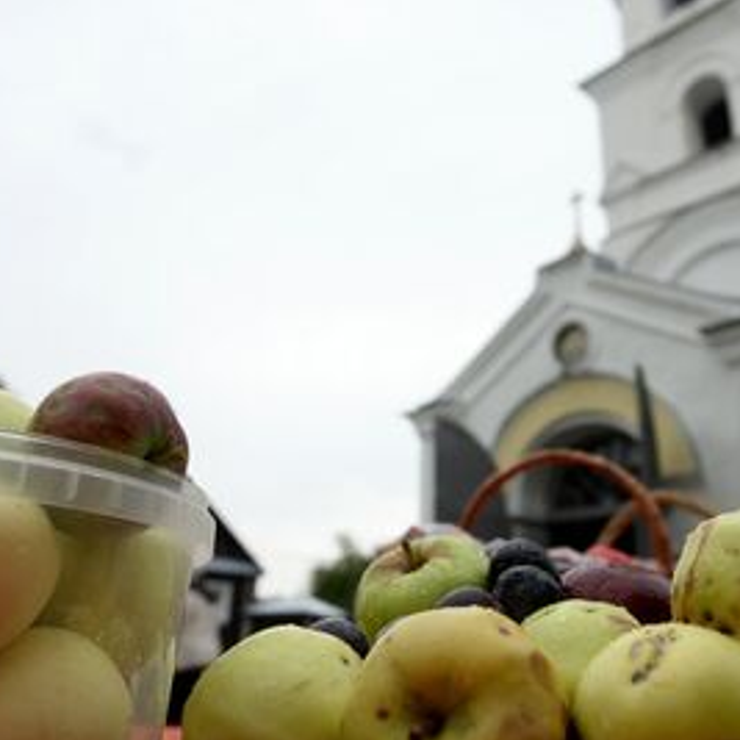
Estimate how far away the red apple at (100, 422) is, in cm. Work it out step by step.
Endpoints: (36, 407), (190, 452)
Real size: about 5.6 cm
Size in pixels = sqrt((190 - 36)^2 + (452 - 407)^2) = 160 px
Focal length: about 760 px
Distance = focal length * real size / size in pixels = 760 * 5.6 / 160 = 26.6 cm
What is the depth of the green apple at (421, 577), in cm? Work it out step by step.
Endpoints: (353, 610), (485, 547)
Real size: about 7.1 cm
Size in pixels = sqrt((485 - 353)^2 + (610 - 547)^2) = 146 px
Distance = focal length * real size / size in pixels = 760 * 7.1 / 146 = 37.0 cm
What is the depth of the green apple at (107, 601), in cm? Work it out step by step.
Endpoints: (130, 529), (130, 680)
Real size: about 4.9 cm
Size in pixels = 680 - 529 = 151 px
Distance = focal length * real size / size in pixels = 760 * 4.9 / 151 = 24.7 cm
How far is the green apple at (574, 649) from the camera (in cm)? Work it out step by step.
Endpoints: (638, 620), (565, 699)
Real size: about 3.8 cm
Size in pixels = sqrt((638 - 565)^2 + (699 - 620)^2) = 108 px
Distance = focal length * real size / size in pixels = 760 * 3.8 / 108 = 26.7 cm
